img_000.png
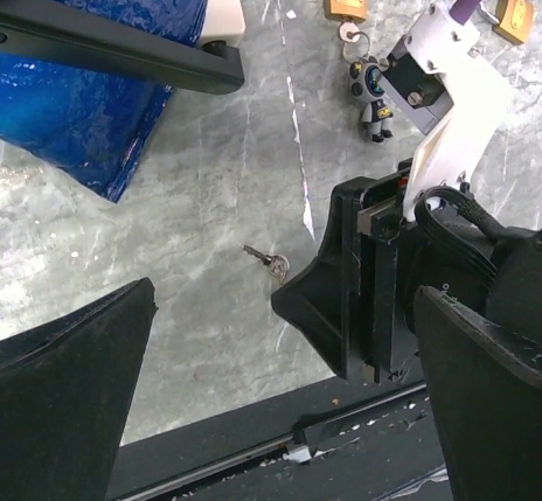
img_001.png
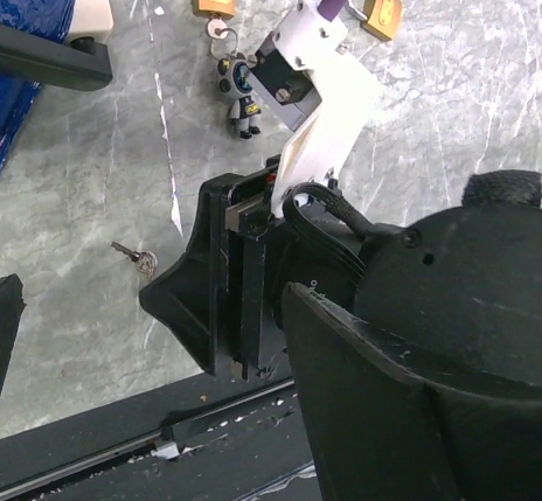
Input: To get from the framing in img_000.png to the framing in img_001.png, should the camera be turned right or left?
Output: right
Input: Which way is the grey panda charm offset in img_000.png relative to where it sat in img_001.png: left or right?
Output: right
